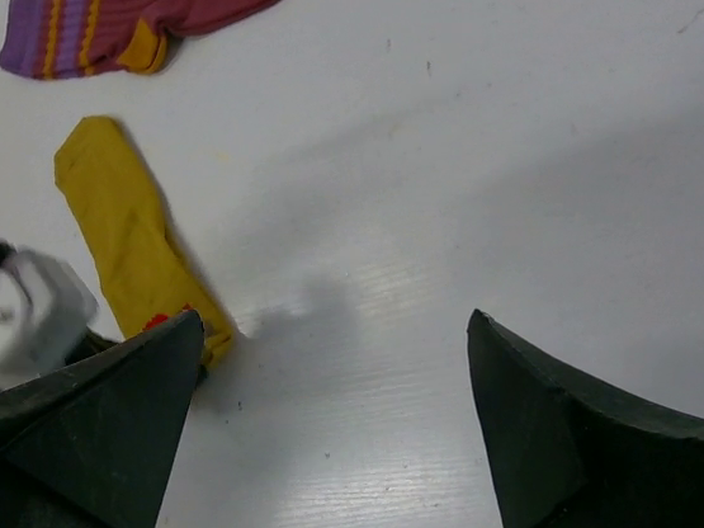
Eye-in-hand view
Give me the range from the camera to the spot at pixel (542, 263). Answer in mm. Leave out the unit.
293
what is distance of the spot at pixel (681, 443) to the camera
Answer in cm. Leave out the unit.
5.4
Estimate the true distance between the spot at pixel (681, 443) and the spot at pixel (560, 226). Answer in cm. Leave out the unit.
25.6
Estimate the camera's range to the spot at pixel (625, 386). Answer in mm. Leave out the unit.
270
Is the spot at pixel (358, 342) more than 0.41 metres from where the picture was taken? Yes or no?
no
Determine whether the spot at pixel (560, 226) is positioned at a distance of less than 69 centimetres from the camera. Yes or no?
yes
